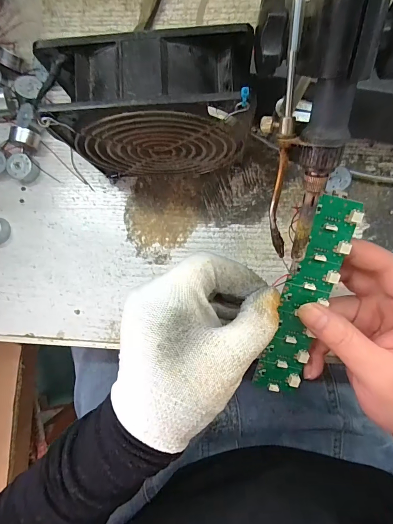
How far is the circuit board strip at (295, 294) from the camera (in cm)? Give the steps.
Edge pixels: (344, 197), (270, 391)
Actual span ≈ 13.6 cm
Span in the image = sqrt((344 - 270)^2 + (391 - 197)^2) = 208 px
Focal length ≈ 320 px
Distance from the camera = focal length * actual span / span in the image = 320 * 13.6 / 208 = 20.9 cm
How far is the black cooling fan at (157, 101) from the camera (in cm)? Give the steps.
Edge pixels: (36, 113), (255, 99)
Actual span ≈ 15.5 cm
Span in the image = sqrt((255 - 36)^2 + (113 - 99)^2) = 219 px
Distance from the camera = focal length * actual span / span in the image = 320 * 15.5 / 219 = 22.6 cm
